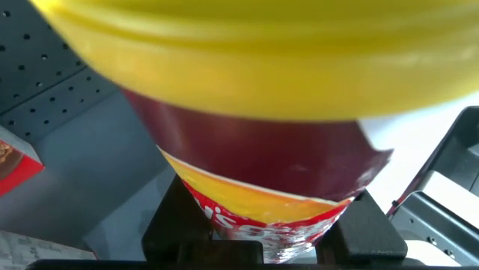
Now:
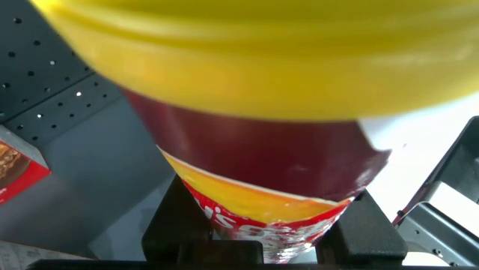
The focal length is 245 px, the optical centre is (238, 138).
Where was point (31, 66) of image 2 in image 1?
[22, 60]
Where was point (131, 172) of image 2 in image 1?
[125, 166]
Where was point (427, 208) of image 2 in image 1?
[421, 197]
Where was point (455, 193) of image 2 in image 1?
[449, 182]
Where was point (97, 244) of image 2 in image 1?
[92, 236]
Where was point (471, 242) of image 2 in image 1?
[466, 230]
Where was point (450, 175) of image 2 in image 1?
[443, 164]
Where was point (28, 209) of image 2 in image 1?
[21, 204]
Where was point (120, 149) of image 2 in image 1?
[114, 144]
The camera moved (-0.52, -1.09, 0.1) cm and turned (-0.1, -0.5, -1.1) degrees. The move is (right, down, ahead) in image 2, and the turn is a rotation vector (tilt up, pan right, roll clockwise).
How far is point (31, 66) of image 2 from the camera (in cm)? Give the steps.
Same point in image 1: (22, 60)
Lens distortion: small
Corrected for the turn = (22, 60) rotated by (0.1, 0.5, 1.1) degrees = (27, 56)
Shift in y = 56 - 66 = -10 px
Pixels from centre = 56 - 138 = -82 px
Depth = (focal length * move down - pixels from centre * move ahead) / shift = (245 * (-1.09) - (-82) * 0.1) / (-10) = (-267.05 - (-8.2)) / (-10) = -258.85 / (-10) = 25.9 cm
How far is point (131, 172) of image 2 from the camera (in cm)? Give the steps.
Same point in image 1: (125, 166)
Lens distortion: small
Corrected for the turn = (125, 166) rotated by (0.1, 0.5, 1.1) degrees = (127, 163)
Shift in y = 163 - 172 = -9 px, too small to triangulate
Depth by eye ≈ 30.4 cm
